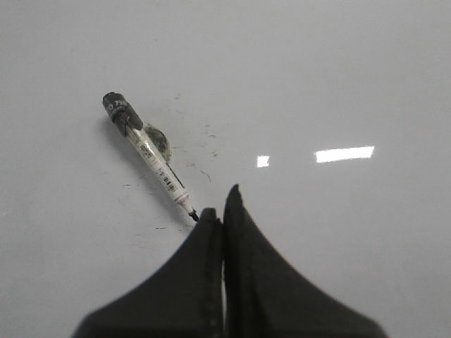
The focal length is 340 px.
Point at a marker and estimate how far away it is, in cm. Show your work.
Pixel: (122, 115)
Endpoints: (106, 93), (196, 213)
Apparent size = √((196 − 106)² + (213 − 93)²) = 150 px
Real size ≈ 13.2 cm
Distance from the camera = focal length × real size ÷ apparent size = 340 × 13.2 ÷ 150 = 29.9 cm
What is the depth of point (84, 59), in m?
0.341
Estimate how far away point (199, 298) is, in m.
0.066
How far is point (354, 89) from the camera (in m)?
0.332
